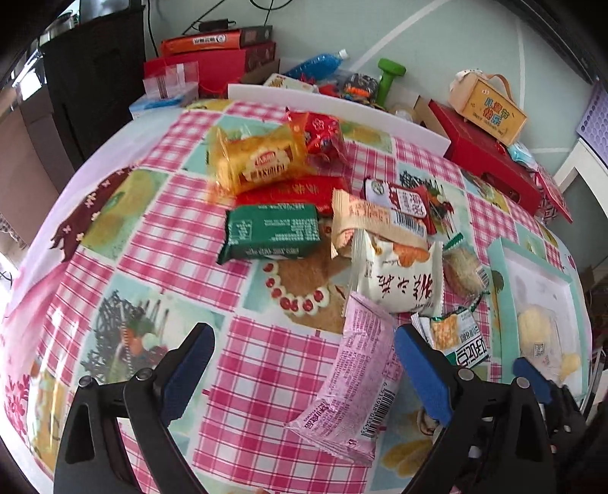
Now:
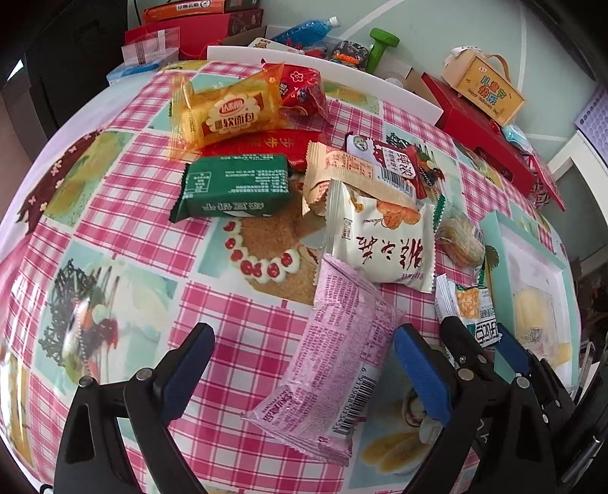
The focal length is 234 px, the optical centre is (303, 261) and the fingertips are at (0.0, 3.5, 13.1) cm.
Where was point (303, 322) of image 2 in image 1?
[334, 348]
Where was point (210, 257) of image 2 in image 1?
[253, 294]
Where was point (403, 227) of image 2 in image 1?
[415, 265]
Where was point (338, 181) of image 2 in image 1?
[361, 229]
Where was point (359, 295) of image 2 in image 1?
[381, 325]
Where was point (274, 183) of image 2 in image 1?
[307, 231]
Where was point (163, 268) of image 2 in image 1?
[211, 303]
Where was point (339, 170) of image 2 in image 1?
[361, 218]
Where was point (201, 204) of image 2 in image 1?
[244, 249]
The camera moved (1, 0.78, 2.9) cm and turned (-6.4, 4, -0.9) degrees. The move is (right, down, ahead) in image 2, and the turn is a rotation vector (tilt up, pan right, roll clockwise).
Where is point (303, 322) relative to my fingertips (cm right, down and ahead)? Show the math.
Match in image 1: (334, 348)
Lens distortion: too large to triangulate
Depth by eye ≈ 13.9 cm
Right of the camera = (x − centre x) × depth ÷ focal length = (303 − 303) × 13.9 ÷ 234 = 0.0 cm
Down from the camera = (y − centre y) × depth ÷ focal length = (322 − 261) × 13.9 ÷ 234 = 3.6 cm
From the fingertips = (right, down, depth) − fingertips = (0.0, 3.6, 13.9) − (0.0, 3.5, 13.1) = (0.0, 0.1, 0.8) cm
Between the fingers? maybe
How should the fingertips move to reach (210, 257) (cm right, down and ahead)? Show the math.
Match in image 1: (253, 294)
Lens distortion: too large to triangulate
Depth by eye ≈ 14.2 cm
Right of the camera ≈ -6.0 cm
Down from the camera ≈ -0.2 cm
From the fingertips = (right, down, depth) − fingertips = (-6.0, -0.2, 14.2) − (0.0, 3.5, 13.1) = (-6.0, -3.7, 1.1) cm
Between the fingers? no
